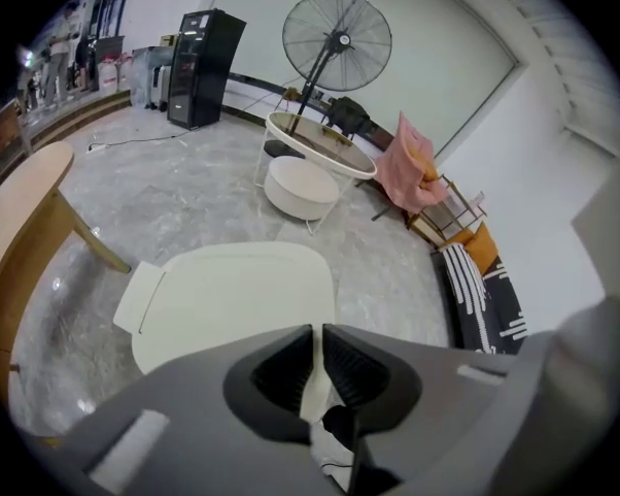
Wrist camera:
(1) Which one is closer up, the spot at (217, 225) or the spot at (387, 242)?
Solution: The spot at (217, 225) is closer to the camera.
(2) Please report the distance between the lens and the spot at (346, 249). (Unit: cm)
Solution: Roughly 97.5 cm.
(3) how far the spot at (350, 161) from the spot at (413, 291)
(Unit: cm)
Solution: About 105.3 cm, straight-line.
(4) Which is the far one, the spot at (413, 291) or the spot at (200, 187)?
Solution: the spot at (413, 291)
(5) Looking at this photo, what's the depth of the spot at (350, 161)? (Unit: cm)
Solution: That's 88.8 cm.
